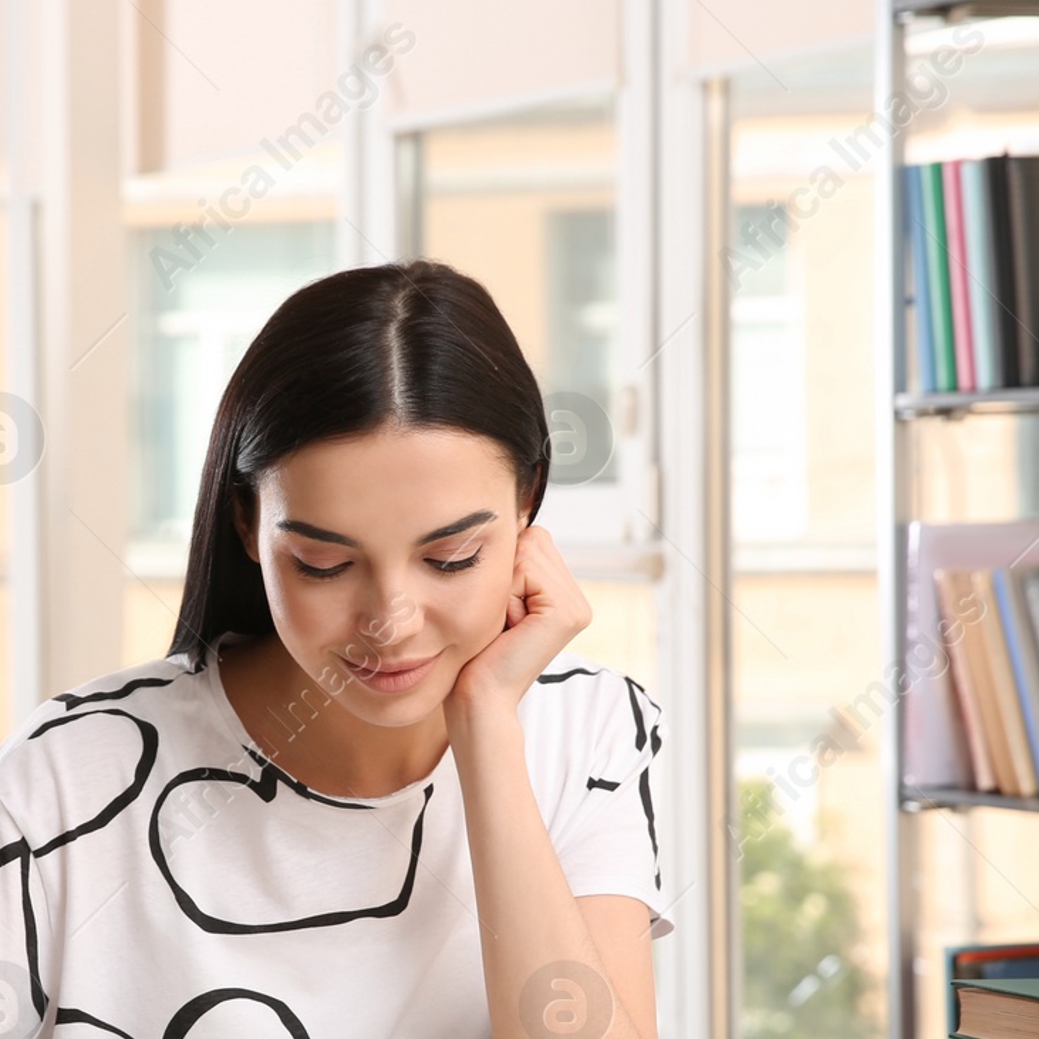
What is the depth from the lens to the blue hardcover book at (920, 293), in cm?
262.5
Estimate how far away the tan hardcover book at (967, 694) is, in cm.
257.2
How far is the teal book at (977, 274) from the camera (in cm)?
253.5
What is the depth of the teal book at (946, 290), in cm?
259.4
